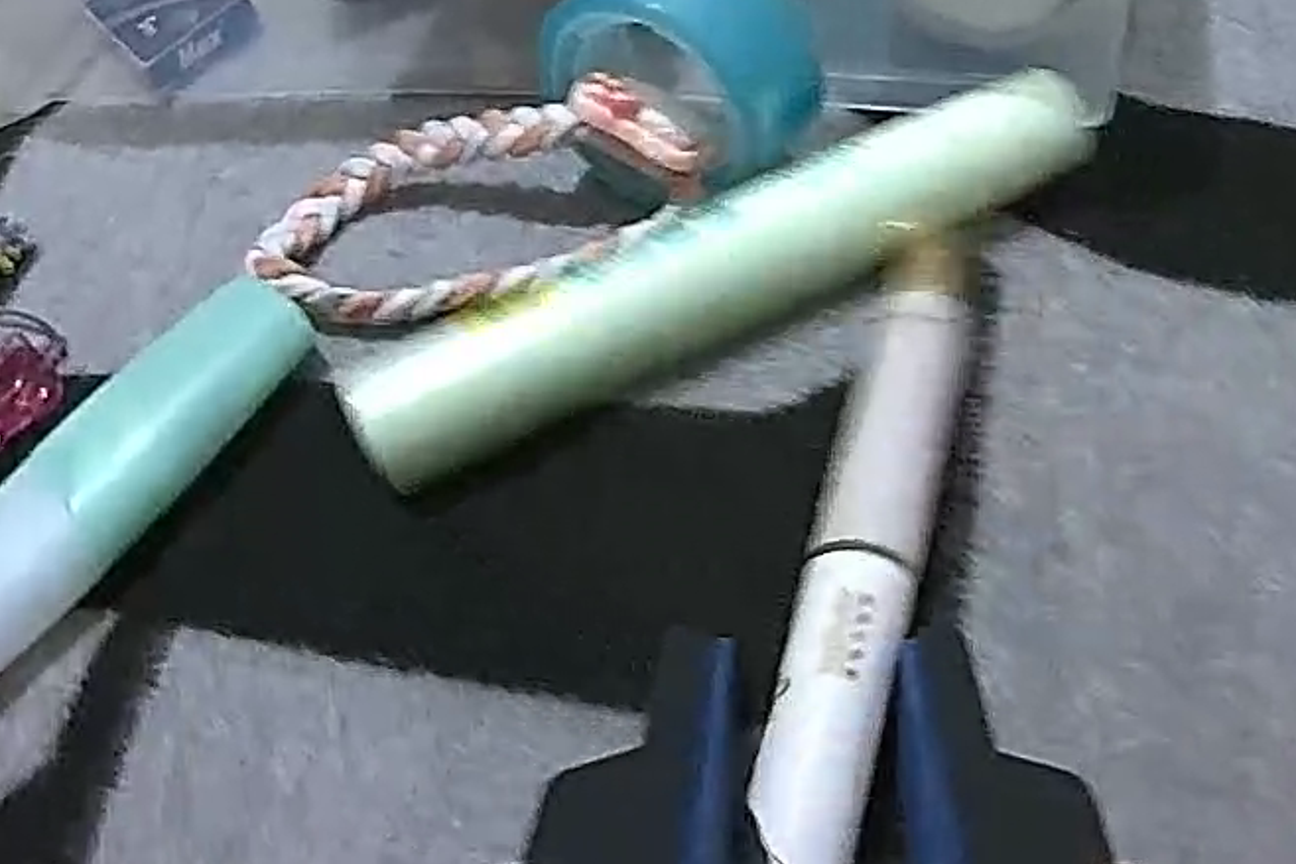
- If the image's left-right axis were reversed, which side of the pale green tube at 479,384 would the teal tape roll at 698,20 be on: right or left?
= left
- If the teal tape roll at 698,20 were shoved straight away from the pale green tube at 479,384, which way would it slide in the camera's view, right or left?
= right
